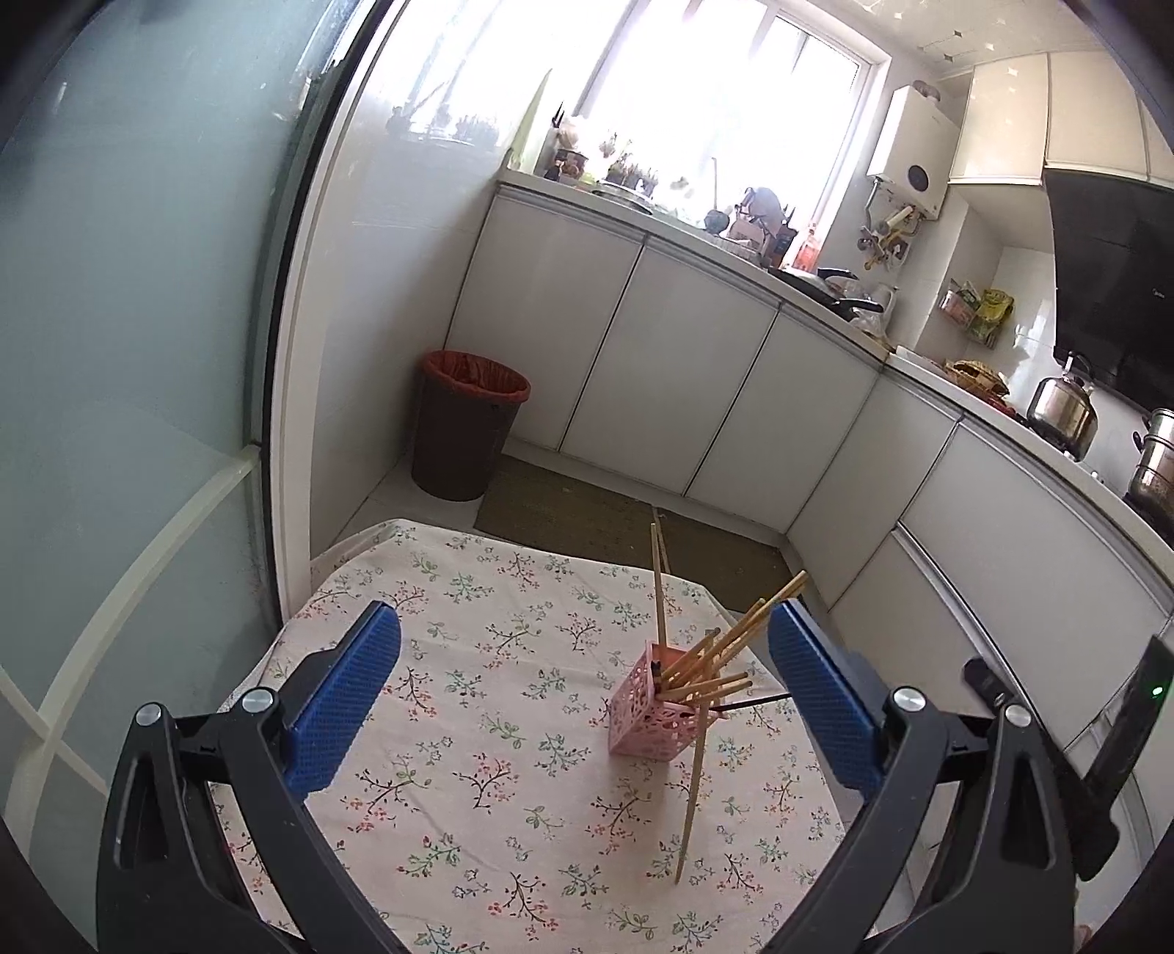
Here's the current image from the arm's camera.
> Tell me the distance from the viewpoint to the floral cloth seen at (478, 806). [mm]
Maybe 292 mm.
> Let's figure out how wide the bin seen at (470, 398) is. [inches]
Somewhere near 8.3 in.
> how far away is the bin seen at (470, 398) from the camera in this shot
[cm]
Approximately 92.0 cm.
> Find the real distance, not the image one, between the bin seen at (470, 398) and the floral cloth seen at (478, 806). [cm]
My estimate is 78.2 cm.
